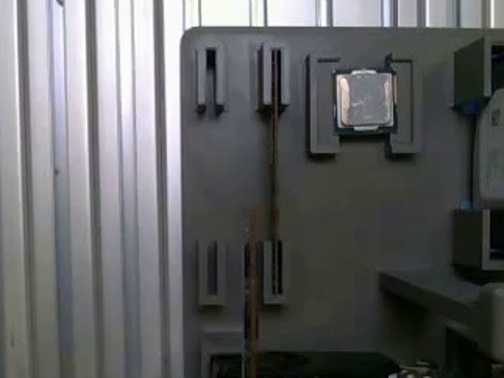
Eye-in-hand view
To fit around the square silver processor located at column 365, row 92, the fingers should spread 33 mm.
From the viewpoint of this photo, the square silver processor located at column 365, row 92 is 346 mm away.
